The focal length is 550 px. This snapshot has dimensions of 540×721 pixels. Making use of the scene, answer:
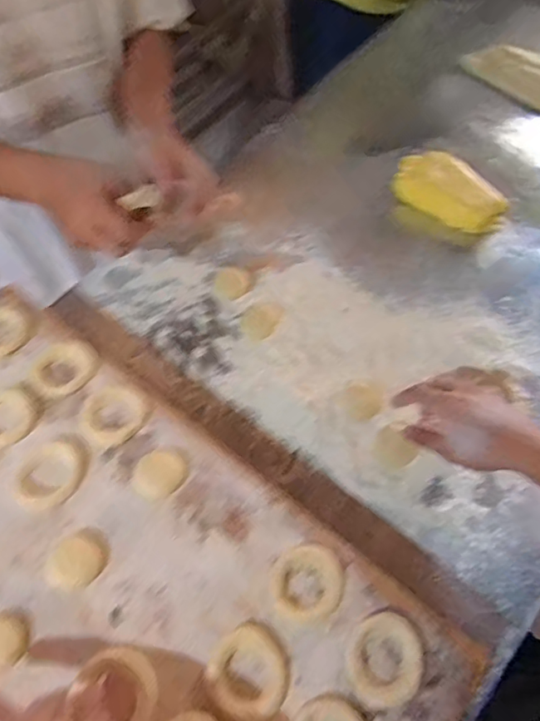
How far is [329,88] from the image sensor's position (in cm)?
103.0

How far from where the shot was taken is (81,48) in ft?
2.238

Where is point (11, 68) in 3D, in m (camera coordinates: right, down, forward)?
(-0.304, -0.343, 0.636)

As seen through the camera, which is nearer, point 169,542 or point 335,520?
point 169,542

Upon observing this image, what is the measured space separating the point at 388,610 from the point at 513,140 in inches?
28.47

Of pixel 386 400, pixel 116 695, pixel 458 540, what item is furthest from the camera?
pixel 386 400

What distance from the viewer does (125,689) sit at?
0.432 m

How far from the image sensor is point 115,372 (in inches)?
22.48

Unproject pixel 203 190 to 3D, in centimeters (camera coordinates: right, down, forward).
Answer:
(-7.7, -19.6, 62.9)

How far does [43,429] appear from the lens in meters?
0.539

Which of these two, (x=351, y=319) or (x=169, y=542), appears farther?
(x=351, y=319)

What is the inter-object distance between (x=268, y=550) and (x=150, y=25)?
0.696 meters

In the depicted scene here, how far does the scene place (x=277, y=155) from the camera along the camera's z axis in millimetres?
1146

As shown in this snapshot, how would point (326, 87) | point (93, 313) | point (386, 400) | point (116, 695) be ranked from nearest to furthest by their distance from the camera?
point (116, 695)
point (386, 400)
point (93, 313)
point (326, 87)

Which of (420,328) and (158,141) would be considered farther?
(420,328)

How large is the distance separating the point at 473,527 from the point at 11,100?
28.15 inches

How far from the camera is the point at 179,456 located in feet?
1.744

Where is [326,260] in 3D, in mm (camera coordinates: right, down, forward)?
(75, -133, 731)

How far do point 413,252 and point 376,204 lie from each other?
100 mm

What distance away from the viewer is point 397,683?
43.8 centimetres

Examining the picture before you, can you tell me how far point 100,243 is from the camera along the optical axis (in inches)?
23.78

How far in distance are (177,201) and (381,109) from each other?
1.869 ft

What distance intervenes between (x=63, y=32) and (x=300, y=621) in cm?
70.8
